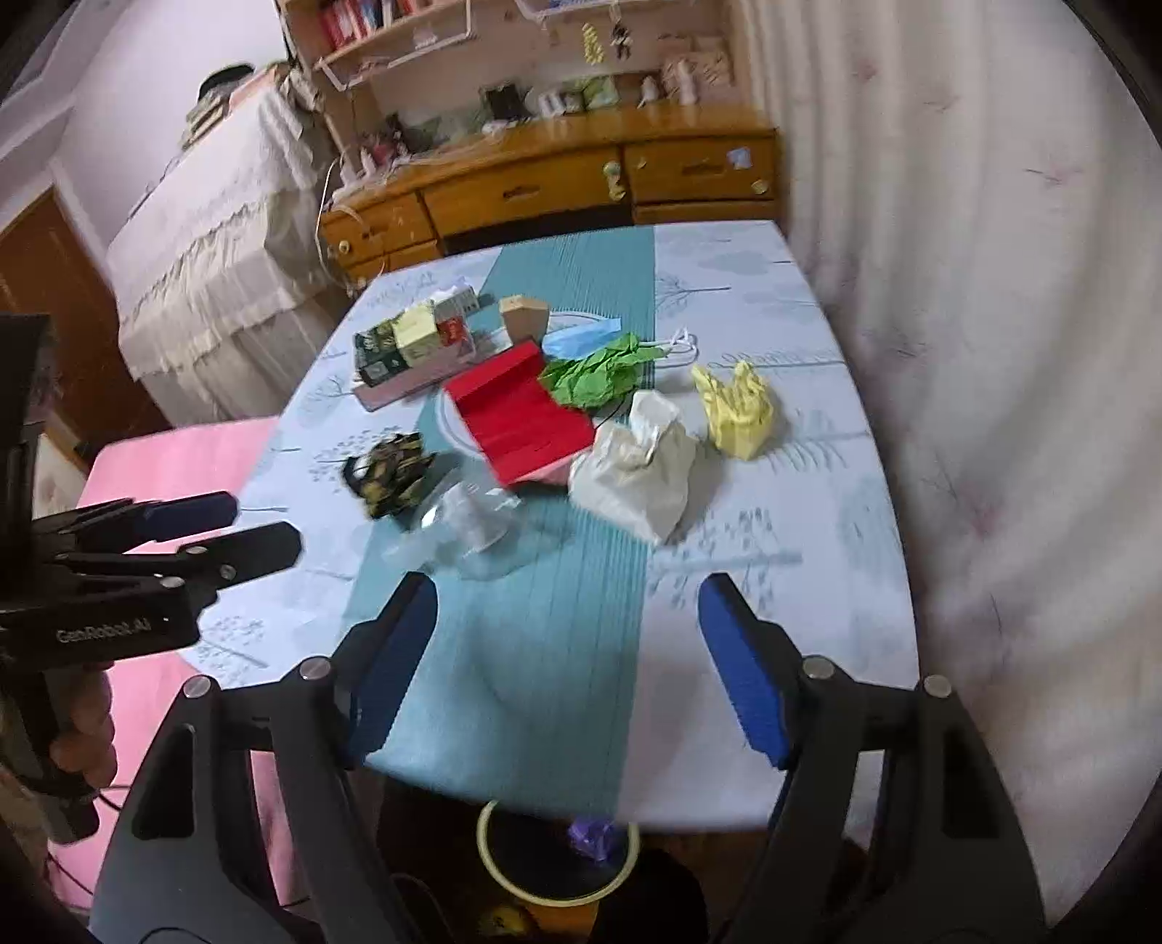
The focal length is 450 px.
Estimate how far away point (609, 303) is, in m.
0.536
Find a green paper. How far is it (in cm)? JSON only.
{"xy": [607, 375], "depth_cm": 39.6}
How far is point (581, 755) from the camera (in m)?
0.254
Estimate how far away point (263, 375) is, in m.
1.566
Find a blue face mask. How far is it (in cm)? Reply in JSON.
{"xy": [574, 342], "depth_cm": 46.3}
